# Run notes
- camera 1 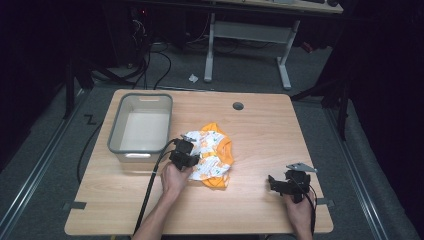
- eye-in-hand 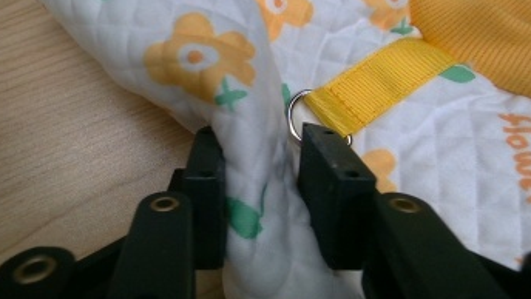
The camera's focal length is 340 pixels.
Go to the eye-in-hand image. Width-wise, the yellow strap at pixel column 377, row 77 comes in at 0.8 inches.
